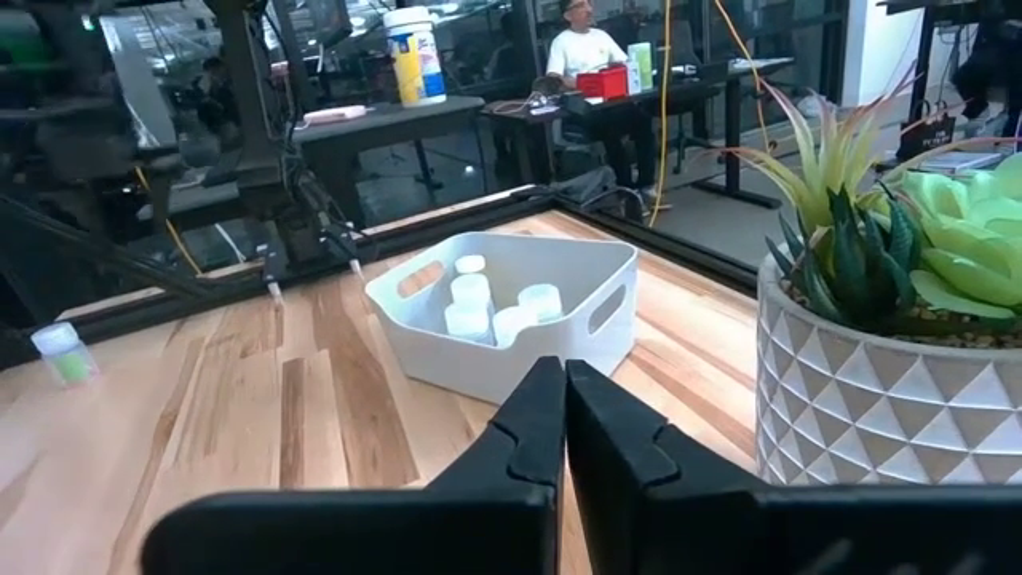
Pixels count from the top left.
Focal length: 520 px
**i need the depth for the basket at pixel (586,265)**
44.9 centimetres.

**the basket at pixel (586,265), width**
20.7 centimetres.

